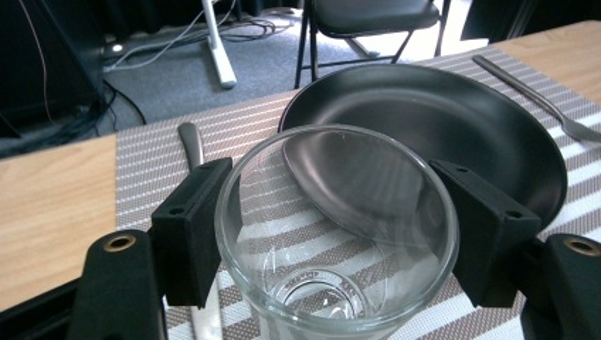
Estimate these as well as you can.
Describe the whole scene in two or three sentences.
A wooden table is set with a striped placemat, a black plate and metal cutlery, and a black gripper holds a clear glass in the foreground. Behind the table are a black folding chair and some loose cables on a grey carpeted floor.

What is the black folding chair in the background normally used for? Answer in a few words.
Sitting on

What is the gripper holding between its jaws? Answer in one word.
Glass

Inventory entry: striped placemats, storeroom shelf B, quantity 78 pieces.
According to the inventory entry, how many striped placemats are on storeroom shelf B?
There are 78 striped placemats on storeroom shelf B.

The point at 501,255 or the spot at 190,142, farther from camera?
The spot at 190,142

